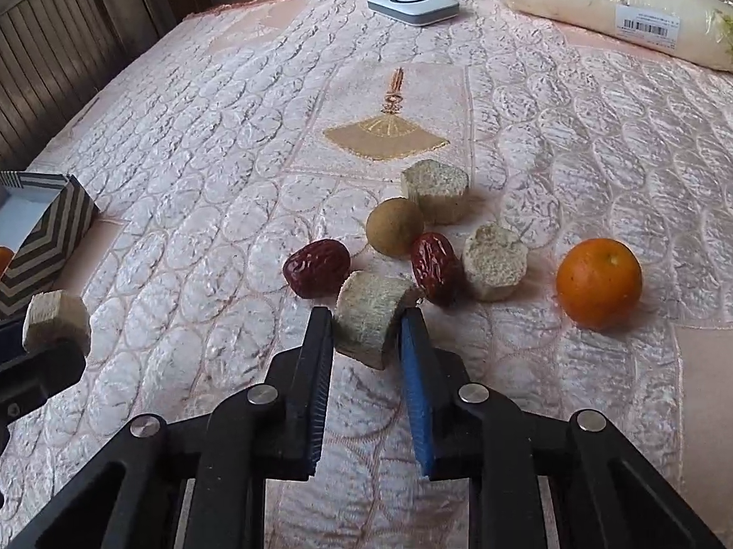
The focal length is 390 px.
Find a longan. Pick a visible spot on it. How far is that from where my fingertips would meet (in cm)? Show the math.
Where the fingertips would meet: pixel (360, 329), depth ~ 12.9 cm
Longan: pixel (394, 228), depth ~ 15.2 cm
Ahead = object depth - fingertip depth = 15.2 - 12.9 = 2.3 cm
Right of the fingertips ~ 1.3 cm
Down from the fingertips ~ -3.5 cm
Total distance = sqrt(ahead**2 + right**2 + down**2) = sqrt(2.3**2 + 1.3**2 + (-3.5)**2) = 4.4 cm
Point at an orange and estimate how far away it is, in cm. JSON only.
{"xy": [598, 282], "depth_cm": 11.3}
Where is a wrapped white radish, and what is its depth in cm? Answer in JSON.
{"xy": [638, 19], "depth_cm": 22.6}
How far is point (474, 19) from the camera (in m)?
0.323
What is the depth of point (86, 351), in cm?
11.5
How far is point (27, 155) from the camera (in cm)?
41.8
